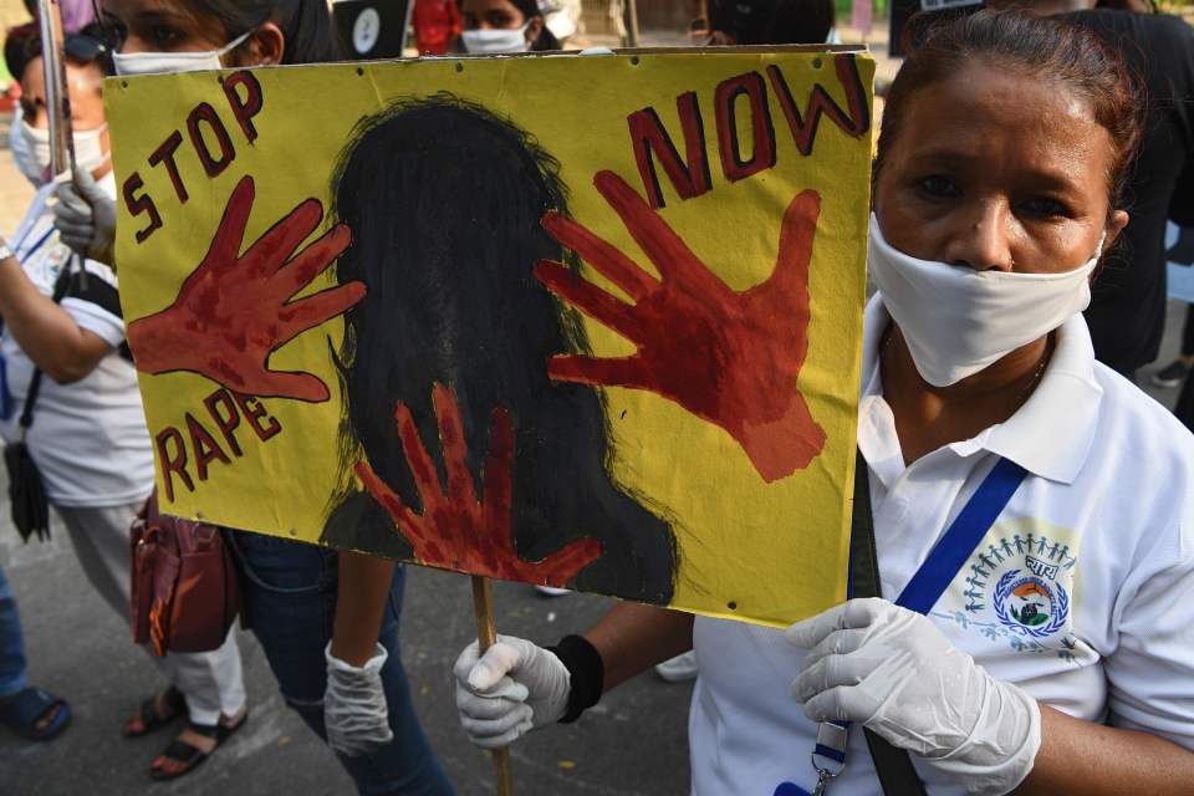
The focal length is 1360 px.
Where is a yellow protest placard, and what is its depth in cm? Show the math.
Location: (510, 311)
Opposite edges: (118, 255), (858, 367)
Size in pixels = √((858 − 118)² + (367 − 255)²) = 748 px
Real size ≈ 55.3 cm
Depth = focal length × real size / size in pixels = 1360 × 55.3 / 748 = 100.5 cm
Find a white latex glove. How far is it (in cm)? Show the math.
Location: (509, 690)
Opposite edges: (458, 710), (566, 668)
Size in pixels = √((566 − 458)² + (710 − 668)²) = 116 px
Real size ≈ 9.6 cm
Depth = focal length × real size / size in pixels = 1360 × 9.6 / 116 = 112.6 cm
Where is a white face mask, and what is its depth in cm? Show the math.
Location: (971, 307)
Opposite edges: (884, 305), (1081, 310)
Size in pixels = √((1081 − 884)² + (310 − 305)²) = 197 px
Real size ≈ 14.2 cm
Depth = focal length × real size / size in pixels = 1360 × 14.2 / 197 = 98.0 cm
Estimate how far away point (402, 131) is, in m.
1.000
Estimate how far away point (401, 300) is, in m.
1.031
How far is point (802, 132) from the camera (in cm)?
90.2
